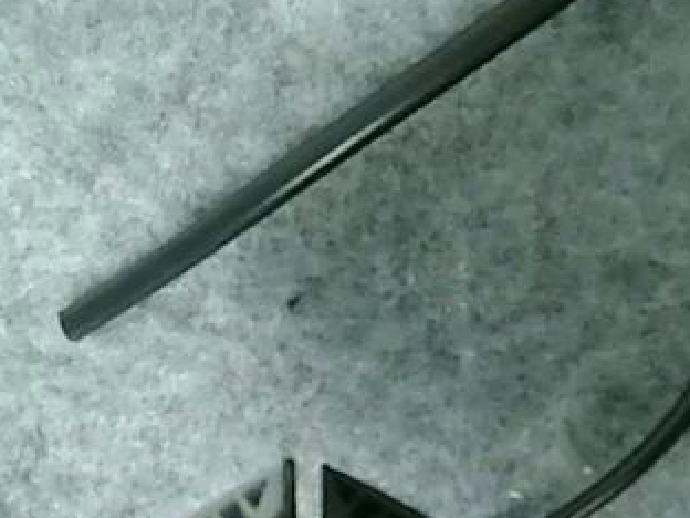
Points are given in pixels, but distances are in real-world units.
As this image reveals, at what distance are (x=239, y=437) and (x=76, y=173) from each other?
4.9 cm

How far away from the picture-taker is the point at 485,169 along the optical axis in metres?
0.14

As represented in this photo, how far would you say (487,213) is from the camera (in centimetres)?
14.3

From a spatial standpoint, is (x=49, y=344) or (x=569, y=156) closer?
(x=569, y=156)

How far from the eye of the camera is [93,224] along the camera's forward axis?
16.1 cm

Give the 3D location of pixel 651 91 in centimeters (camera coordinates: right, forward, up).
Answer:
(4.2, 13.7, 2.3)

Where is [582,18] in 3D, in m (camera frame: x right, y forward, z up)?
(0.033, 0.139, 0.033)

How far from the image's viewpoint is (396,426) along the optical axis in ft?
0.48

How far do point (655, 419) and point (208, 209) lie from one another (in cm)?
7.3

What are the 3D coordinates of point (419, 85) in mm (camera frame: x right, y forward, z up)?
(11, 143, 24)

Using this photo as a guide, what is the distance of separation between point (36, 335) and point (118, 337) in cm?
1.4

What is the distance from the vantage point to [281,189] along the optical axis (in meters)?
0.15

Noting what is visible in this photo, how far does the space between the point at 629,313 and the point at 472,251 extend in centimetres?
2.4

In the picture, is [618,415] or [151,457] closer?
[618,415]

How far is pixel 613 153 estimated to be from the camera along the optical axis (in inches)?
5.44

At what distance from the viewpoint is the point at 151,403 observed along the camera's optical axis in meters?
0.16

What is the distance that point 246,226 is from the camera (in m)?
0.15

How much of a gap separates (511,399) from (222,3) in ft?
0.24

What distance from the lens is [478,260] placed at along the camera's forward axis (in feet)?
0.47

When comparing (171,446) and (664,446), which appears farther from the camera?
(171,446)

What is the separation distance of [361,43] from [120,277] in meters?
0.05
